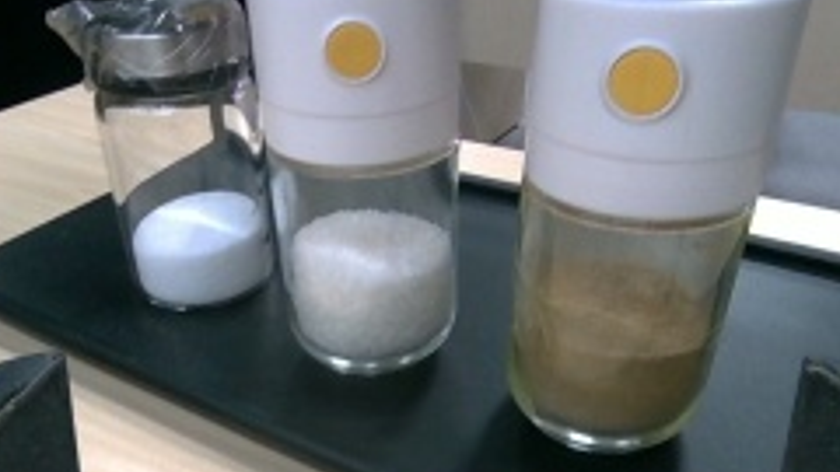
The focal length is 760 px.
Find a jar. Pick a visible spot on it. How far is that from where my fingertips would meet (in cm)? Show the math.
Where the fingertips would meet: pixel (416, 373), depth ≈ 11.2 cm
Jar: pixel (355, 22), depth ≈ 19.0 cm
Forward = object depth − fingertip depth = 19.0 − 11.2 = 7.8 cm
Right of the fingertips ≈ -0.9 cm
Down from the fingertips ≈ -8.3 cm
Straight-line distance = √(forward² + right² + down²) = √(7.8² + (-0.9)² + (-8.3)²) = 11.4 cm
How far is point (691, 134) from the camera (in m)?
0.165
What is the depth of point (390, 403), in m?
0.255
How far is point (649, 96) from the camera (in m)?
0.162
